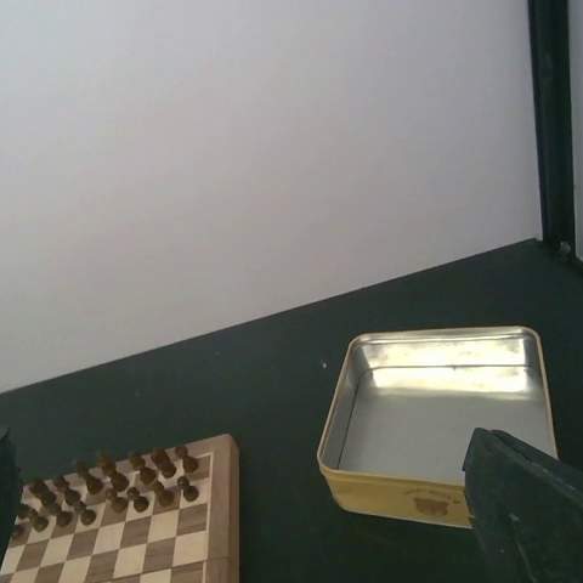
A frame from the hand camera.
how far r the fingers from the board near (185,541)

0.396m.

